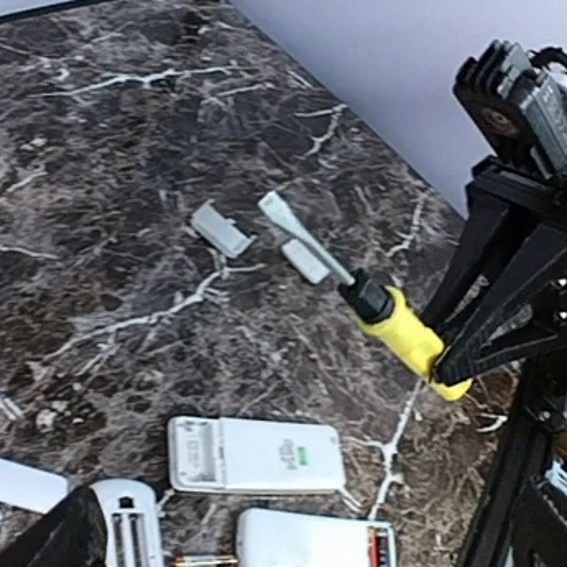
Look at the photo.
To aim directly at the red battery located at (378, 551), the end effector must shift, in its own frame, down.
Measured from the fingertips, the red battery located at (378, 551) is 36 centimetres away.
